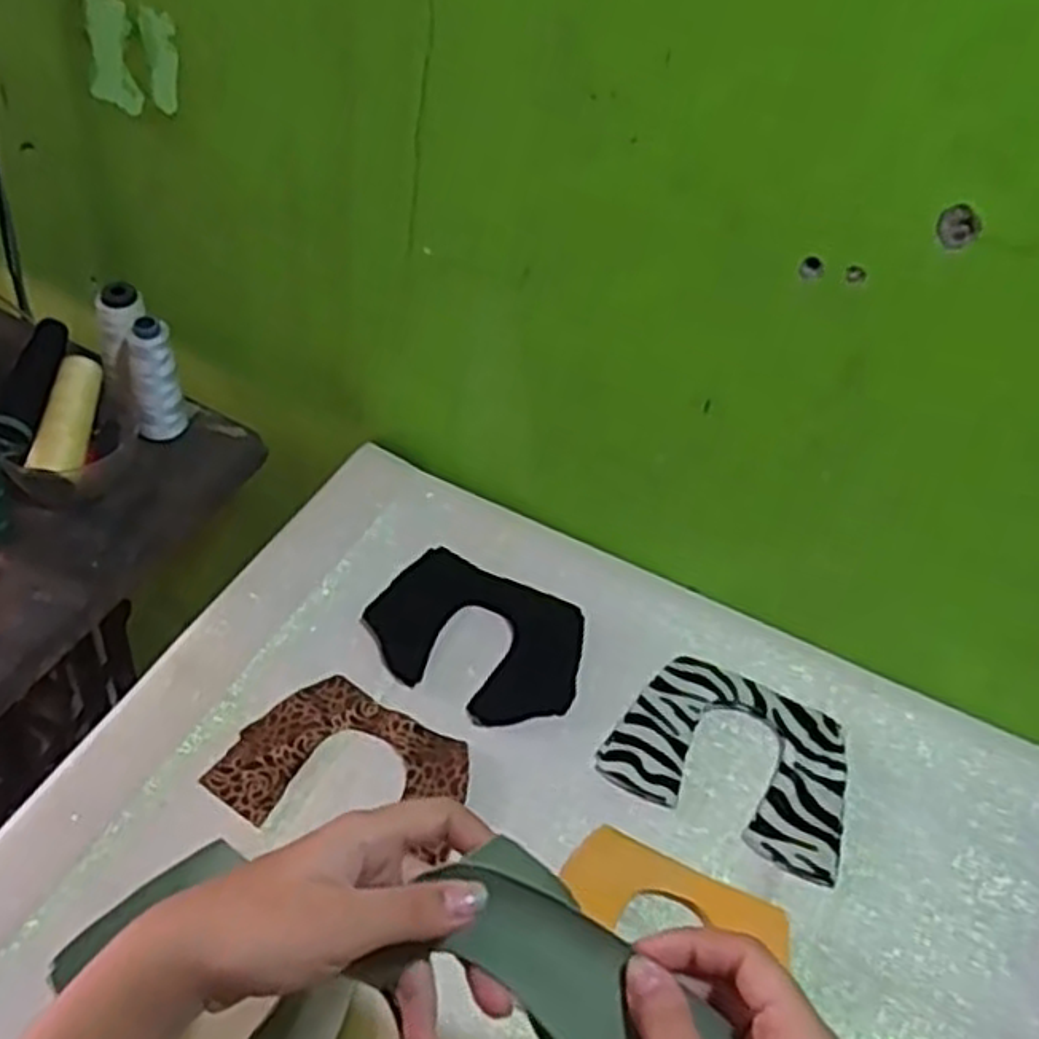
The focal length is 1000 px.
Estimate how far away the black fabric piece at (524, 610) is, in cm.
74.4
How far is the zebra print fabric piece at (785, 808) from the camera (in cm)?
67.8
